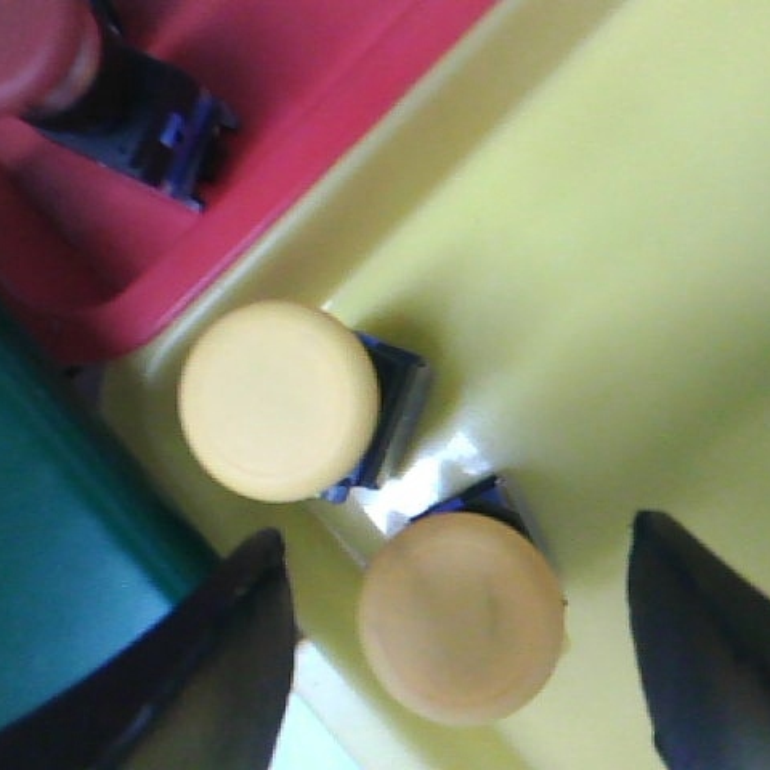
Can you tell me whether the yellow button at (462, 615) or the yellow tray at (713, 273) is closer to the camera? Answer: yellow button
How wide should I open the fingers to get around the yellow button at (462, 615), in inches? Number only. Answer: 1.4
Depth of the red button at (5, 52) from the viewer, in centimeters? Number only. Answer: 15.3
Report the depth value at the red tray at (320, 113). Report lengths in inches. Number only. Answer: 7.6
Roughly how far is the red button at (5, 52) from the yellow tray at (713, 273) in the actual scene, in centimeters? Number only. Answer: 16.8
